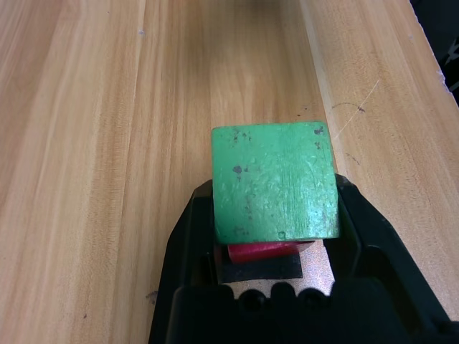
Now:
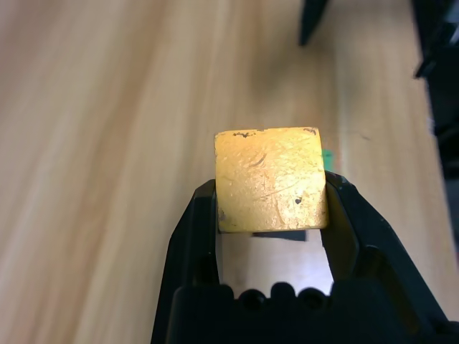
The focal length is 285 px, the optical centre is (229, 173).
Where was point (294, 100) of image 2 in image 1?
[253, 71]
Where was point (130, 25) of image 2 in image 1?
out of view
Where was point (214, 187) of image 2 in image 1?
on the gripper
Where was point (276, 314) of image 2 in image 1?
on the gripper
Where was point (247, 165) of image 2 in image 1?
moved
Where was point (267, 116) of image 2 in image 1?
[219, 97]
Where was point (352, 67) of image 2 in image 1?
[324, 20]
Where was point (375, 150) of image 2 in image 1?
[377, 123]
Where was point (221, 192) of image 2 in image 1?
moved
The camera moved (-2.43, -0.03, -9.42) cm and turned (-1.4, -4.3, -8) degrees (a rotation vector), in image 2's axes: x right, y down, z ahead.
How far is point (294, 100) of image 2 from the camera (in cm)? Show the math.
Match in image 1: (253, 71)
Lens distortion: small
Corrected for the turn = (253, 71) rotated by (1.4, 4.3, 8) degrees = (290, 68)
Shift in y = 68 - 100 = -32 px
Pixels from centre = 68 - 173 = -105 px
Depth = (focal length * move down - pixels from centre * move ahead) / shift = (285 * (-0.03) - (-105) * (-9.42)) / (-32) = (-8.55 - 989.1) / (-32) = -997.65 / (-32) = 31.2 cm
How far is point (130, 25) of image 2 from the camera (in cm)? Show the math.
Match in image 1: out of view, so can't triangulate
Estimated depth ~ 36.7 cm
